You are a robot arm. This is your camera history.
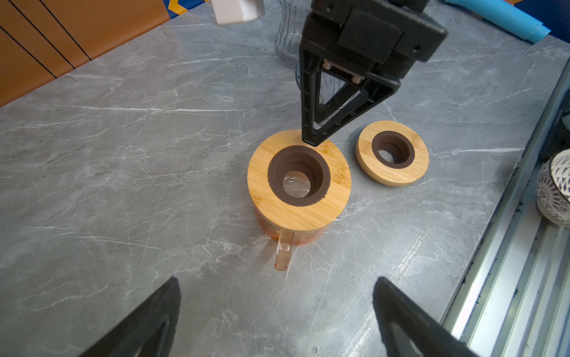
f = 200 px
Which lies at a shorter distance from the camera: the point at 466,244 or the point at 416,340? the point at 416,340
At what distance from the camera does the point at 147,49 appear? 427 millimeters
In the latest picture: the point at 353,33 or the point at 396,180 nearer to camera the point at 353,33
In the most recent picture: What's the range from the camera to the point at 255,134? 335 millimeters
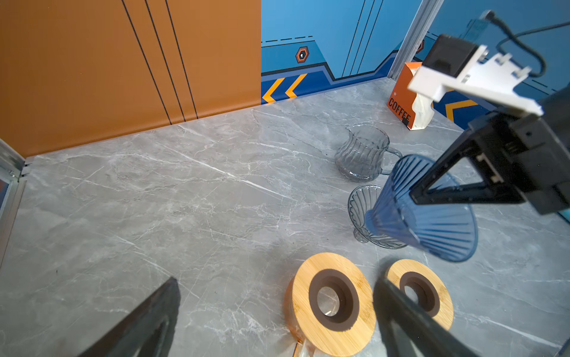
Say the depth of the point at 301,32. 559 millimeters
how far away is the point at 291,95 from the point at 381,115 300 millimeters
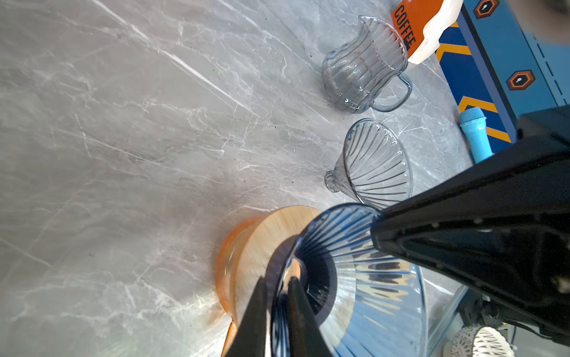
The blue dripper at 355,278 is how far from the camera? 141 millimeters
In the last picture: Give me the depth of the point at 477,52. 549 millimeters
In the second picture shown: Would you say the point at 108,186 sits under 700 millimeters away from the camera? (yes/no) yes
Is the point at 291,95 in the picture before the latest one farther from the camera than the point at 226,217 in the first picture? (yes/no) yes
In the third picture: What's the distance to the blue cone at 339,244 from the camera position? 135 millimeters
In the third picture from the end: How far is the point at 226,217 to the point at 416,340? 241 millimeters
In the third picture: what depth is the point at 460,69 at 586 millimeters
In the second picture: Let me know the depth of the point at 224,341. 284 millimeters
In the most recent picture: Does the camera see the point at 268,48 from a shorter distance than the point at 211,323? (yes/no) no
